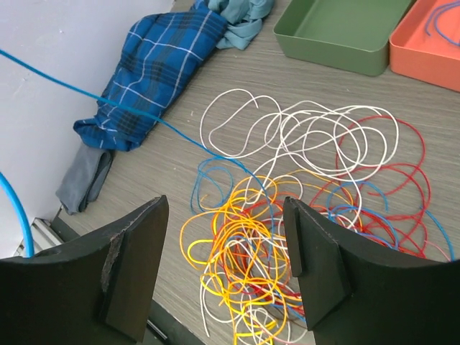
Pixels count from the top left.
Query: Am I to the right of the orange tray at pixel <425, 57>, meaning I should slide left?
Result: no
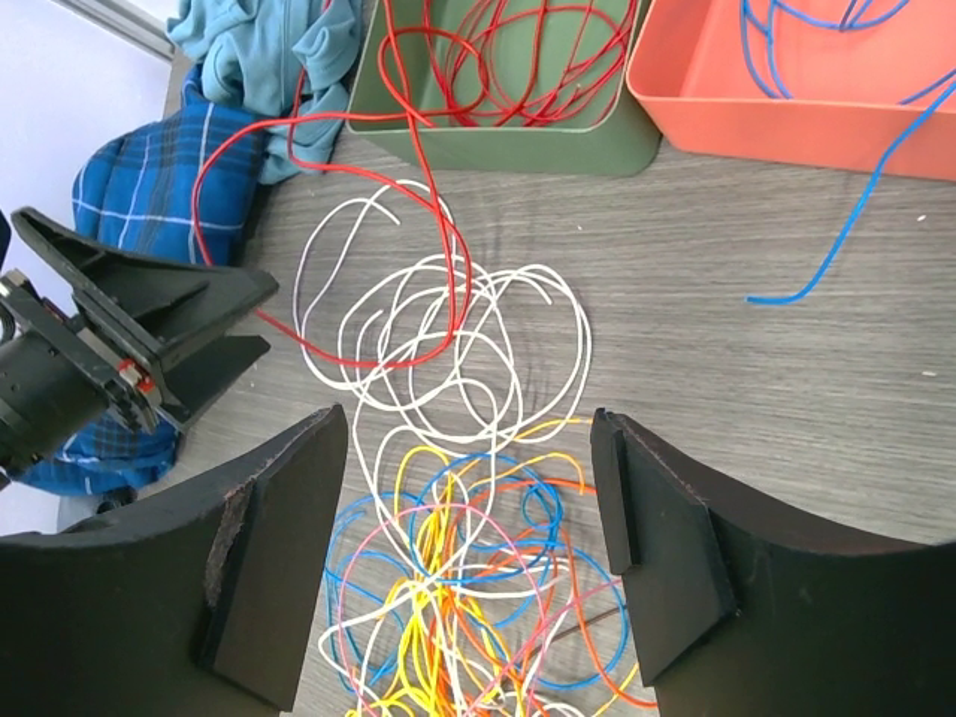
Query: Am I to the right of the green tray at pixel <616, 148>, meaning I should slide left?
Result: no
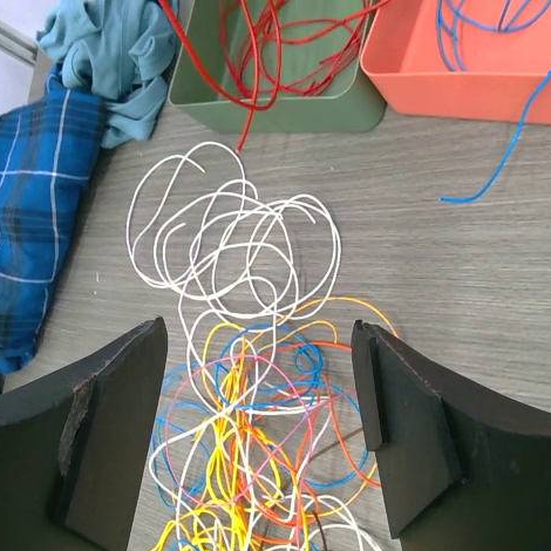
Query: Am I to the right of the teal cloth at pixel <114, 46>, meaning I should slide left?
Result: yes
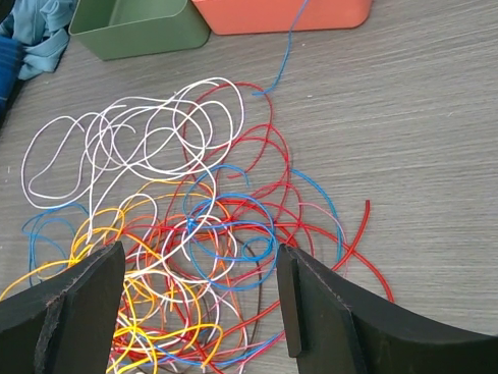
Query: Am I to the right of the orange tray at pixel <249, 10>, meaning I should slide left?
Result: no
